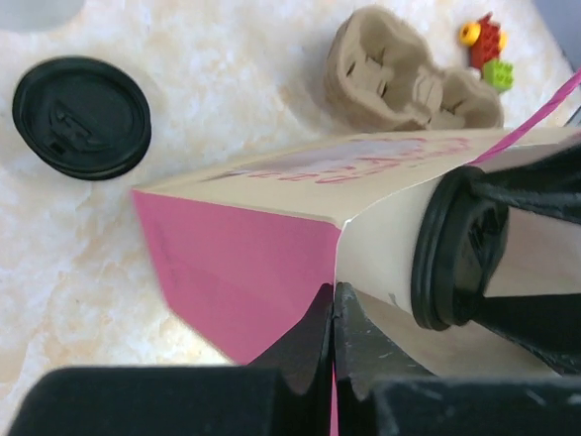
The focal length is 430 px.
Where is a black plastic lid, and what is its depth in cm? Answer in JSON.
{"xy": [82, 113], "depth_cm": 33.5}
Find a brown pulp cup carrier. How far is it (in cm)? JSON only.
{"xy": [394, 91], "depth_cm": 45.2}
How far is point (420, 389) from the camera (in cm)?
3.3
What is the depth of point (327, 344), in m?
0.093
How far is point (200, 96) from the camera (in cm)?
41.8
